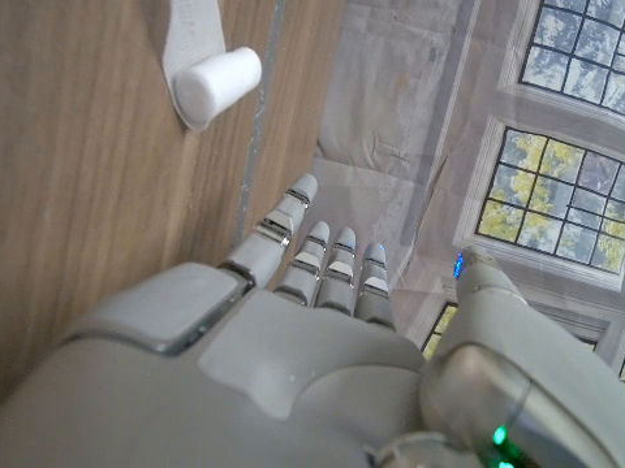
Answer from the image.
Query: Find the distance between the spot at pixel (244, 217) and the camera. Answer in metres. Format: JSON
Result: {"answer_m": 0.249}
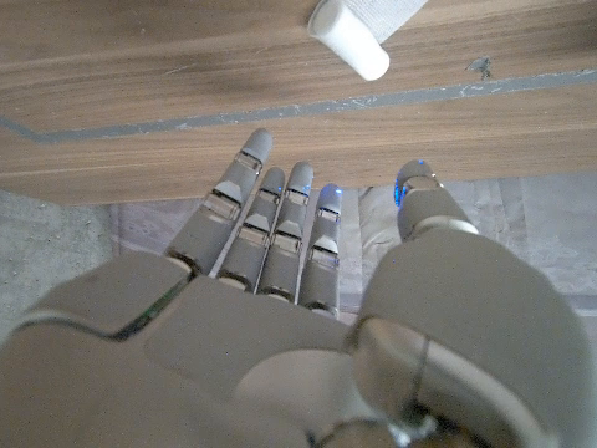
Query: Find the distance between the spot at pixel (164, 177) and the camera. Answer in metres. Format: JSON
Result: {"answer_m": 0.408}
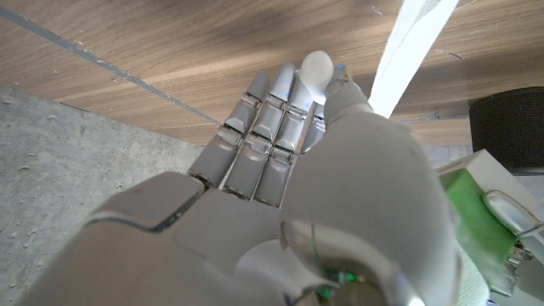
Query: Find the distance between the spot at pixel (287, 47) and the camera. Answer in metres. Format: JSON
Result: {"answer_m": 0.189}
